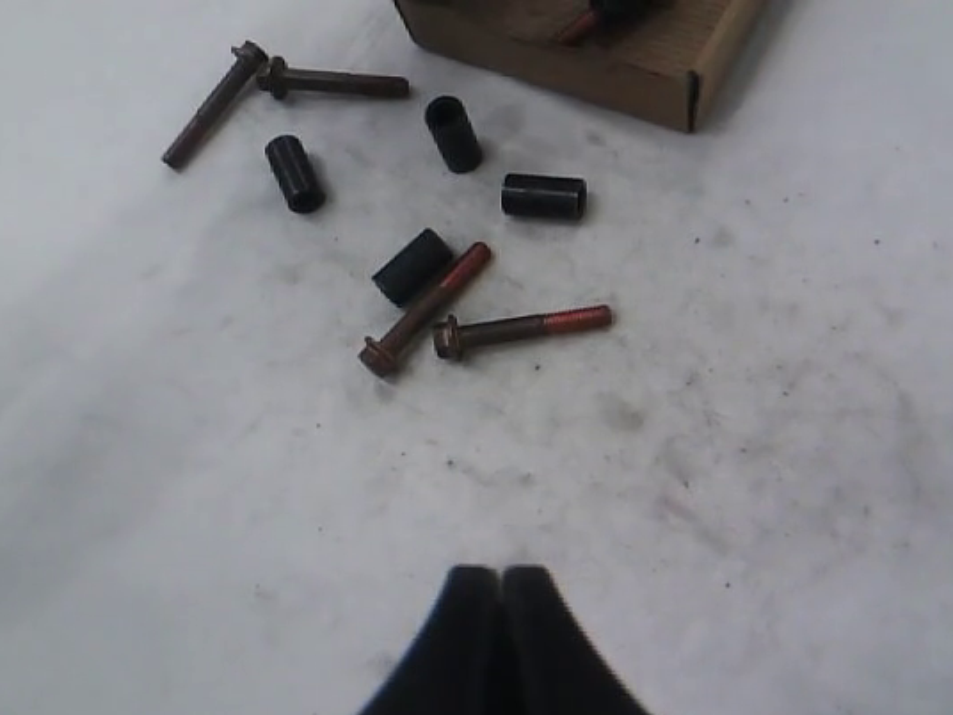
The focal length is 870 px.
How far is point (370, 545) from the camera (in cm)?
35.3
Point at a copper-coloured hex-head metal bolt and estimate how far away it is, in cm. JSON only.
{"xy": [381, 356], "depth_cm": 36.4}
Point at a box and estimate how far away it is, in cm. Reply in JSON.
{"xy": [662, 89], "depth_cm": 36.0}
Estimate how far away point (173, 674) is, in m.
0.35
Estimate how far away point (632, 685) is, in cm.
31.5
